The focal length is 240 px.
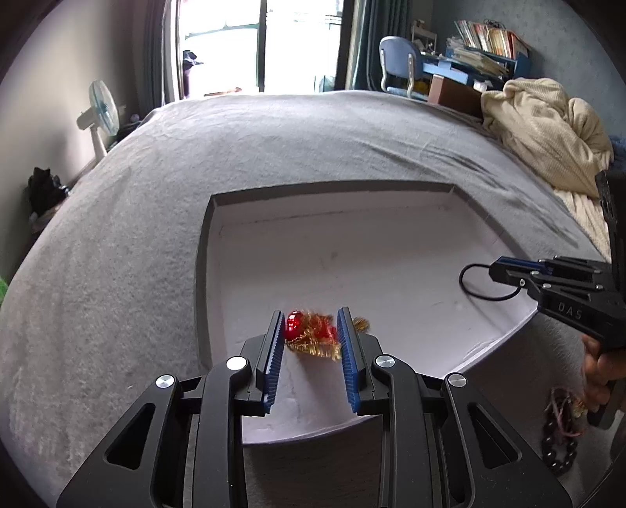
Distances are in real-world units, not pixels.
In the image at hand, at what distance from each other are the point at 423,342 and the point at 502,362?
0.081 meters

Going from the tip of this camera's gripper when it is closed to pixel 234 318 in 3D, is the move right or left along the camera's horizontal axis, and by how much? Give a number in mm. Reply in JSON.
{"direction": "left", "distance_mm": 52}

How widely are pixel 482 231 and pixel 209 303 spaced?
0.294m

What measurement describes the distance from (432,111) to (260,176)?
931 mm

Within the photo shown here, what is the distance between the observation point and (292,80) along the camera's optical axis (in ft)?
6.637

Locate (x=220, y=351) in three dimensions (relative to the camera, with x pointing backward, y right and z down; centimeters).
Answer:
(-12.3, -5.3, 5.4)

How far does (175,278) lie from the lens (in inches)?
6.72

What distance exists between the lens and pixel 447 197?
276 mm

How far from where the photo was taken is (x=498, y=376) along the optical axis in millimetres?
129

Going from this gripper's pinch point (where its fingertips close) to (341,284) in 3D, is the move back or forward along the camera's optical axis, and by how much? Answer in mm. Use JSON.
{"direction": "forward", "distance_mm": 53}

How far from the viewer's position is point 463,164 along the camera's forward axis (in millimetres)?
423

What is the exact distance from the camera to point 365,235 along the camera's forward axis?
0.742 ft

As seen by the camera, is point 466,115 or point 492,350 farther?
point 466,115

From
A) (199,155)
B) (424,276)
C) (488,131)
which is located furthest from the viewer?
(488,131)

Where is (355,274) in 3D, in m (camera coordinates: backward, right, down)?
(-0.191, 0.033, 0.013)

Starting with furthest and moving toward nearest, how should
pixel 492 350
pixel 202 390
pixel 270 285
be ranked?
1. pixel 270 285
2. pixel 492 350
3. pixel 202 390

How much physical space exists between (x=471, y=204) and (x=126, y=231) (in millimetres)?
403

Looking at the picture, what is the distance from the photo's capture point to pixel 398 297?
179 mm

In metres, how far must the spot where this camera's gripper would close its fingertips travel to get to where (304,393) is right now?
0.043

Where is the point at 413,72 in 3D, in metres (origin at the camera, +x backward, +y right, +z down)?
(-0.924, 0.539, -1.005)

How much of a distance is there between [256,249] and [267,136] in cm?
29.4

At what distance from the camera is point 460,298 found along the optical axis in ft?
0.601

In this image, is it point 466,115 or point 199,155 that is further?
point 466,115

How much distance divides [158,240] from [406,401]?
9.14 inches

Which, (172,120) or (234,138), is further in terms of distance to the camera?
(172,120)

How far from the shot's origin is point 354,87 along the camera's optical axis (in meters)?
1.813

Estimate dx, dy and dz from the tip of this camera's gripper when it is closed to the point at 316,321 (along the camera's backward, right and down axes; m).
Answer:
(-0.008, 0.002, 0.002)
